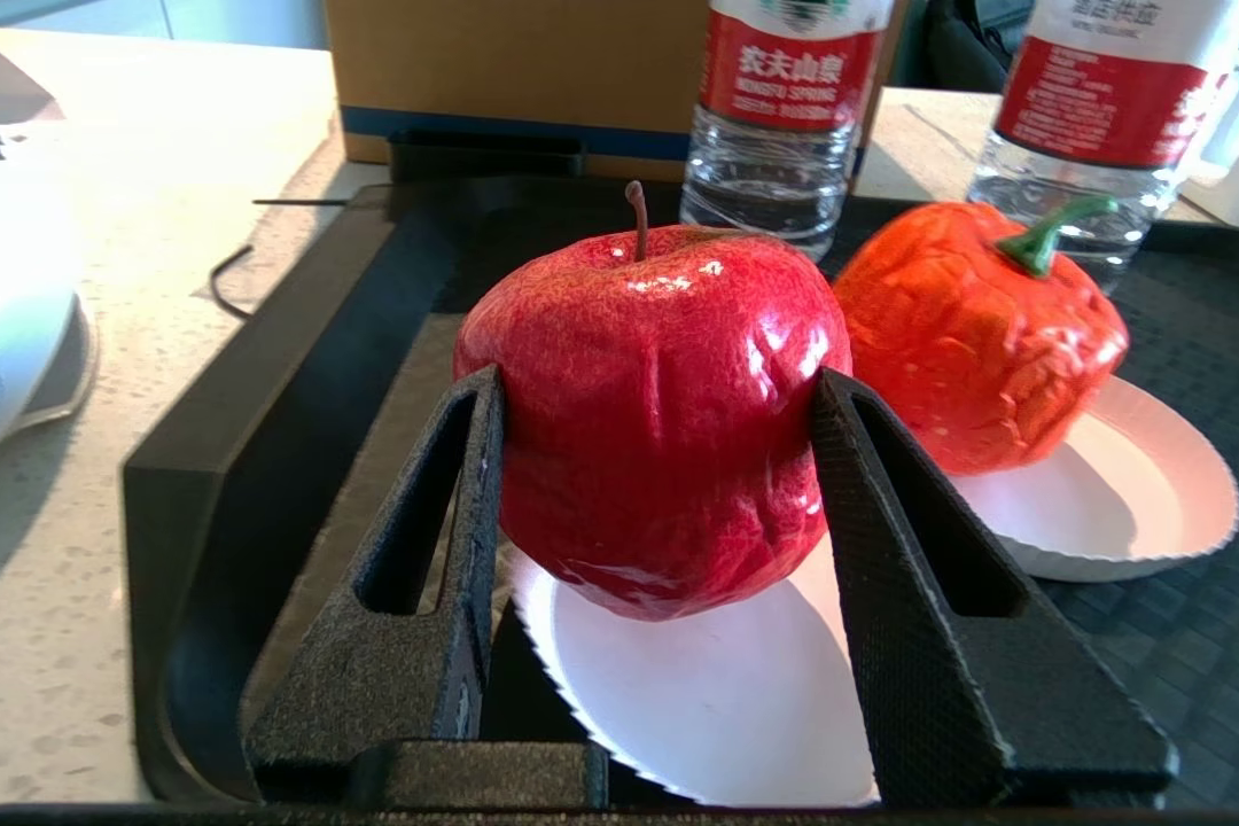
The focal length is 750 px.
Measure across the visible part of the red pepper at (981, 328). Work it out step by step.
Actual size ≈ 7.3 cm
Edges: (971, 204), (994, 470)
Apparent size = √((994 - 971)² + (470 - 204)²) = 267 px
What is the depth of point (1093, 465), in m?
0.22
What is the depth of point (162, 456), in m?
0.17
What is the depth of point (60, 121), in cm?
42.9
